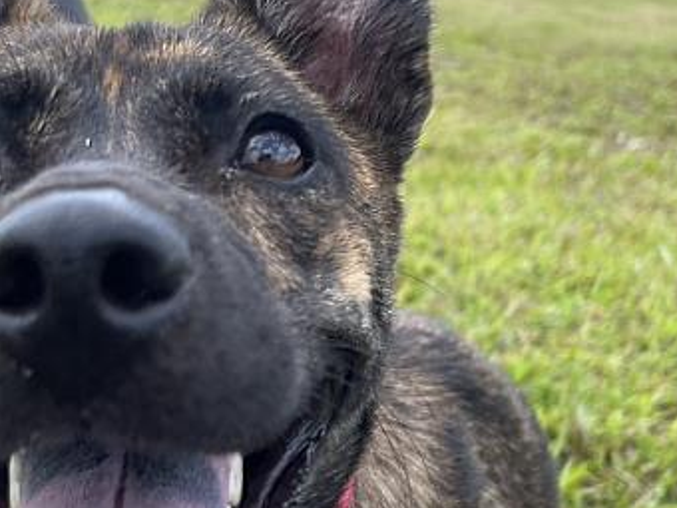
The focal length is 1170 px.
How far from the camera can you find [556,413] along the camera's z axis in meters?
4.21

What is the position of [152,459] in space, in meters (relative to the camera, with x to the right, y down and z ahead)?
(-0.30, 0.33, 1.90)

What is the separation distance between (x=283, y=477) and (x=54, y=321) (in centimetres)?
67

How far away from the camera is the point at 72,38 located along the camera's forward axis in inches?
88.0

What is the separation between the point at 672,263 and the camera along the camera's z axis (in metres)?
5.80

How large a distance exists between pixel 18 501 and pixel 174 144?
65 cm

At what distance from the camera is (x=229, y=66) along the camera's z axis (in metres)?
2.14

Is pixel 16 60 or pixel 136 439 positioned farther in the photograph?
pixel 16 60

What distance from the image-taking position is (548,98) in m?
10.0

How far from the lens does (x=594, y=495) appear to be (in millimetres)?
3873

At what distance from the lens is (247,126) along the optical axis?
2087mm

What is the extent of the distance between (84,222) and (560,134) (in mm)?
7354

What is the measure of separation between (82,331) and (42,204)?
171mm

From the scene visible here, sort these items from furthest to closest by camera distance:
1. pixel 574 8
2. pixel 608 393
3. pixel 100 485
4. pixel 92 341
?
1. pixel 574 8
2. pixel 608 393
3. pixel 100 485
4. pixel 92 341

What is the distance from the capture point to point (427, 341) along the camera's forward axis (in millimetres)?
3271

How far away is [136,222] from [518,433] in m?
2.01

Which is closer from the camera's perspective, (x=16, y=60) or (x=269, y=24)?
(x=16, y=60)

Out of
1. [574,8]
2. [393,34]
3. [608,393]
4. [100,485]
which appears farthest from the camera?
[574,8]

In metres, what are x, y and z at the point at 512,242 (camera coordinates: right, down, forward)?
(0.85, -0.06, 5.79)

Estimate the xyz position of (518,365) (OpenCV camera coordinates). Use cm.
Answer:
(68, 42, 447)

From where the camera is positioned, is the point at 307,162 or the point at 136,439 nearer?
the point at 136,439

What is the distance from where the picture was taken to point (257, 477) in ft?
6.47

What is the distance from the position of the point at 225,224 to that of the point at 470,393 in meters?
1.54
